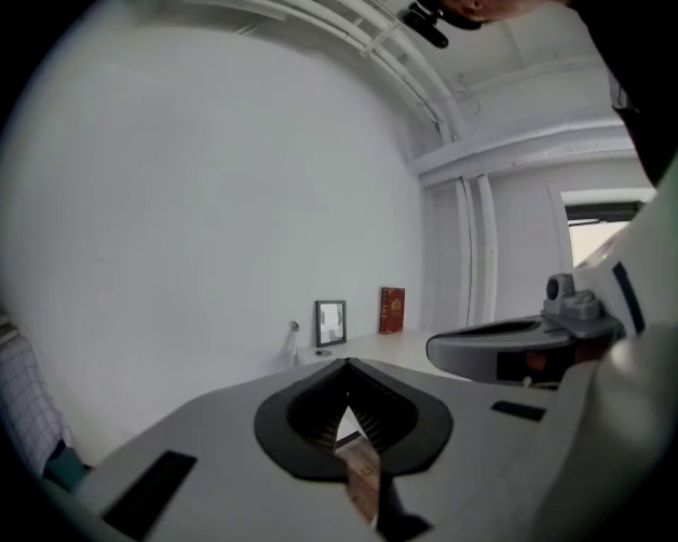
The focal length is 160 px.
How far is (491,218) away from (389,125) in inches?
44.56

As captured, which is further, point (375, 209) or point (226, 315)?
point (375, 209)

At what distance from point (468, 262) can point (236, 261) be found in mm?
1407

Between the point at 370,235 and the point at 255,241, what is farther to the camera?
the point at 370,235

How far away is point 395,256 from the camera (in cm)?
102.1

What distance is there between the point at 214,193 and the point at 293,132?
0.49 meters

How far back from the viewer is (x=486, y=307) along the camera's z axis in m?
0.88

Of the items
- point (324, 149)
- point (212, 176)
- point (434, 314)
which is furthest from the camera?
point (434, 314)

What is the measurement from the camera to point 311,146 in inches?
27.98

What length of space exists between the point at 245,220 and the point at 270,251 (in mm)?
148

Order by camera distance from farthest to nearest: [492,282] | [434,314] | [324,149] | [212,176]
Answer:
[434,314] → [492,282] → [324,149] → [212,176]

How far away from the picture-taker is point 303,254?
677mm

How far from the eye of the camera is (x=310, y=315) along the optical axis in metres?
0.68

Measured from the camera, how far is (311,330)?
0.67 metres

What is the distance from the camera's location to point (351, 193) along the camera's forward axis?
32.93 inches

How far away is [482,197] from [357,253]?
3.637 feet

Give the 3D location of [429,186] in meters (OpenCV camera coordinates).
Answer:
(0.817, -0.781, 1.286)

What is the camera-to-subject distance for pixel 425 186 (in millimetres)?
1266

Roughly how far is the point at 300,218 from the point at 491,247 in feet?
4.12

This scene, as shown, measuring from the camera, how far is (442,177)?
3.691 ft

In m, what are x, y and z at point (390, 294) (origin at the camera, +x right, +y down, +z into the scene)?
(0.293, 0.132, 0.901)

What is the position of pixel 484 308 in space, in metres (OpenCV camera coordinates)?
(1.009, 0.254, 0.892)

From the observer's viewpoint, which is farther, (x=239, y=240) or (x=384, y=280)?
(x=384, y=280)
